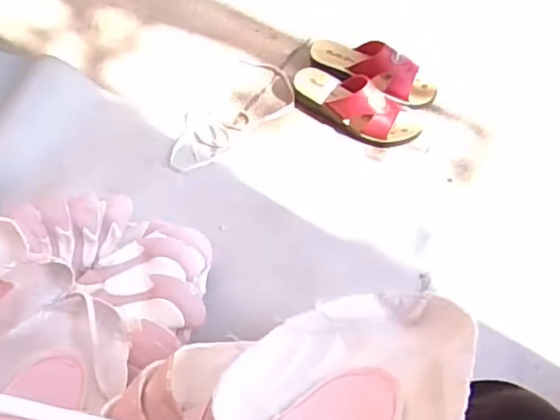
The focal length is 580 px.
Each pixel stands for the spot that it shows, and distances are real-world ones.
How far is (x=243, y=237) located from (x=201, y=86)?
309 mm

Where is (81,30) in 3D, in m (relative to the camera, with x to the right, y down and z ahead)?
(-0.378, -0.343, 1.101)

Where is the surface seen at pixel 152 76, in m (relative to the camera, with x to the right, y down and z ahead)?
(-0.229, -0.239, 1.037)

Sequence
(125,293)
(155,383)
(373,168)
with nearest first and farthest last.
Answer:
(155,383)
(125,293)
(373,168)

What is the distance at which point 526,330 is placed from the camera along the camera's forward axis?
0.89 m

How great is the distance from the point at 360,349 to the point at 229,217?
0.50 metres

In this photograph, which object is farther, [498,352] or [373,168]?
[373,168]

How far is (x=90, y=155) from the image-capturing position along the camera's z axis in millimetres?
927

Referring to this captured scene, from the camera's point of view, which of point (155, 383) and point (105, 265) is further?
point (105, 265)

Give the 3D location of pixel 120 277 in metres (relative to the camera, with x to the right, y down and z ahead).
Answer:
(-0.197, 0.083, 0.712)

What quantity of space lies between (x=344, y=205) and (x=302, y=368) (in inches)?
19.36

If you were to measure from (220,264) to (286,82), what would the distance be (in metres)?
0.36

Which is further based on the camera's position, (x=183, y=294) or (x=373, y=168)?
(x=373, y=168)

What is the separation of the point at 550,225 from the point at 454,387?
66.6cm

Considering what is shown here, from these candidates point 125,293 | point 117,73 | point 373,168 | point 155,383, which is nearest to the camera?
point 155,383

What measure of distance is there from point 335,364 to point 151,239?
0.39m

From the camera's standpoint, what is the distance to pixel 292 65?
104.8cm

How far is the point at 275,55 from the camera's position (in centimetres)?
106.2

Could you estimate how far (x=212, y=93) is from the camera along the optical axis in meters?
1.02

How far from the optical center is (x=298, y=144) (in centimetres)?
95.1

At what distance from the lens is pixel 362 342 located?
1.411 ft

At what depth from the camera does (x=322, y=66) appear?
1.04 m

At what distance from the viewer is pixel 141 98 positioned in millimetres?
1006
